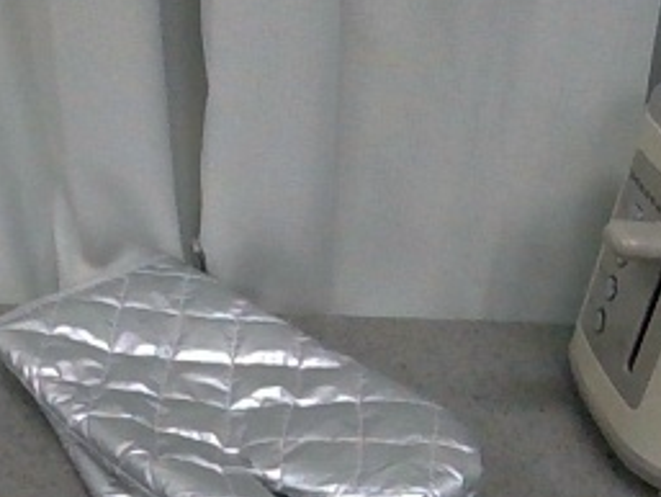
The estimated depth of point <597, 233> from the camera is 69.0 cm.
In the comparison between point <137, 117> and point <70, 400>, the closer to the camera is point <70, 400>.
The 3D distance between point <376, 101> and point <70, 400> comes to 25.9 cm.
